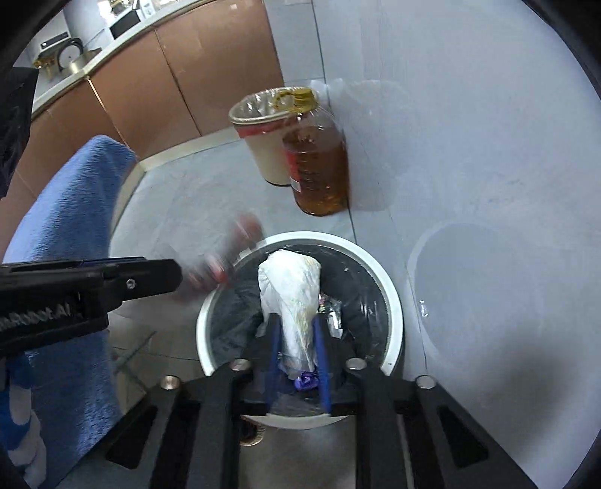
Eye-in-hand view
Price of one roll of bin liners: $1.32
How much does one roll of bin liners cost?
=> $1.32
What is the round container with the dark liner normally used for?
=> Holding rubbish
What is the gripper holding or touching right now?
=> The gripper's jaws are around the lower end of a crumpled white item over the bin, though it is unclear whether they are gripping it.
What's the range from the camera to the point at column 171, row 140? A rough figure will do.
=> The point at column 171, row 140 sits about 37 inches away.
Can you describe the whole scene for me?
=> A gripper is reaching down over a round, white-rimmed bin with a dark liner, which has a crumpled white item inside. Behind it on a grey tiled floor are another lined bin and a large bottle of brown liquid, with brown cabinets and a counter to the left. A pale wall is on the right, and a blue towel-like cloth is on the left.
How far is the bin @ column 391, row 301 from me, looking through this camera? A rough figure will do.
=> Looks like 10 inches.
